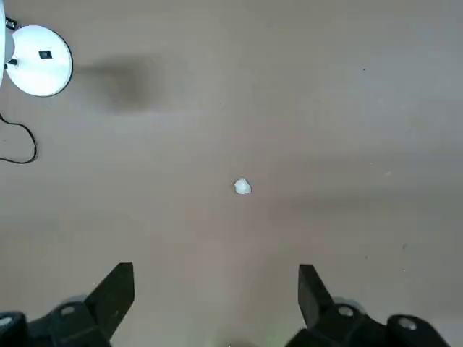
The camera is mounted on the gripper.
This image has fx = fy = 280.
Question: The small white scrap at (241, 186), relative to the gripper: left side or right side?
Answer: right

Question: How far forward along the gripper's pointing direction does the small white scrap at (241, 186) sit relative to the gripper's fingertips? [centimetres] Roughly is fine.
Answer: ~45 cm

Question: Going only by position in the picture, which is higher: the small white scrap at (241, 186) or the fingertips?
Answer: the small white scrap at (241, 186)

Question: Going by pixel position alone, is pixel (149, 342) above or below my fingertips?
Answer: below

